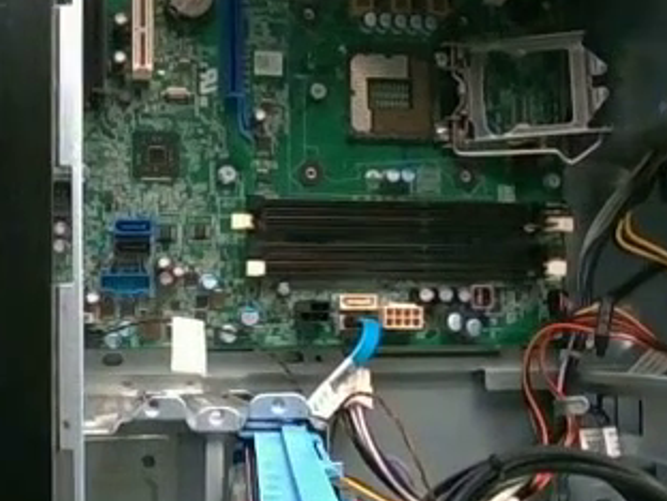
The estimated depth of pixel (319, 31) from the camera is 40.3cm.
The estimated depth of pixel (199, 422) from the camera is 23.3cm.
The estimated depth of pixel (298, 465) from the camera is 19.3cm.
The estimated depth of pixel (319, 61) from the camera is 40.2cm.
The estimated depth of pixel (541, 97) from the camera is 41.6cm.
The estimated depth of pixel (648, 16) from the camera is 37.9cm.
